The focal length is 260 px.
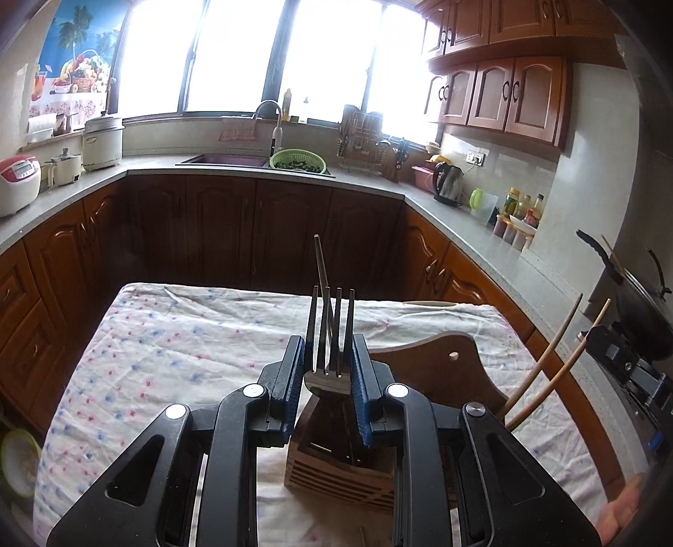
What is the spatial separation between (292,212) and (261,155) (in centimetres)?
60.4

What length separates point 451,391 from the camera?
14.7 centimetres

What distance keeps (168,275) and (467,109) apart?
1885 mm

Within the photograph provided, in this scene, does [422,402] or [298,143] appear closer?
[422,402]

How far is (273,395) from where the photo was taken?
0.078 metres

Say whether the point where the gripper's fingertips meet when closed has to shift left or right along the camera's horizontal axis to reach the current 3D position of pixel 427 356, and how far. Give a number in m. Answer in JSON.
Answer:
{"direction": "right", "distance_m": 0.063}

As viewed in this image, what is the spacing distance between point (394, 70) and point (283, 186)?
1354mm

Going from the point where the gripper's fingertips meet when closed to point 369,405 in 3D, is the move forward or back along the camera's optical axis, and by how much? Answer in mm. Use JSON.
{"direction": "back", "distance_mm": 57}

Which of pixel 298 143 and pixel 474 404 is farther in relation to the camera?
pixel 298 143

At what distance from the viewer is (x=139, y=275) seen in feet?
4.122

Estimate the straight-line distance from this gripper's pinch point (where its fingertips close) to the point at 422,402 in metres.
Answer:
0.067

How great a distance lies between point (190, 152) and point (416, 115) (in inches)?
62.69

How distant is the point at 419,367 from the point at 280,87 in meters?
1.905

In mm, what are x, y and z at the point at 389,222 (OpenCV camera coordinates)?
(328, -268, 1258)

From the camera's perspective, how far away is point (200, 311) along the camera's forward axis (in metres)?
0.362

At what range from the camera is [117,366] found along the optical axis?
0.780 ft

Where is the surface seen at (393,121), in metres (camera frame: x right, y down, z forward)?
(0.512, -1.143, 1.633)

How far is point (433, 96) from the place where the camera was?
4.283 feet

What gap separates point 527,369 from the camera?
356mm

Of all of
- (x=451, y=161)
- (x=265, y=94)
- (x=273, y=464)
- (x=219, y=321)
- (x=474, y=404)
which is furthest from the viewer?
(x=451, y=161)

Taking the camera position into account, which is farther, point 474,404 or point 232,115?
point 232,115

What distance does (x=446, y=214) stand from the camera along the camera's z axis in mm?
1033

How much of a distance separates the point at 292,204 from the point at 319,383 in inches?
44.85

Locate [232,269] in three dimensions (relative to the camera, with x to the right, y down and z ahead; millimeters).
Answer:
(-490, -34, 1336)

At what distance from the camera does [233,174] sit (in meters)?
1.058

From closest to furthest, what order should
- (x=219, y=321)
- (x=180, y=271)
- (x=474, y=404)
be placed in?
(x=474, y=404) < (x=219, y=321) < (x=180, y=271)

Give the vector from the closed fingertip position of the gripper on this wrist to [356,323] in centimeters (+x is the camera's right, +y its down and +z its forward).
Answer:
(5.0, 3.9, 26.9)
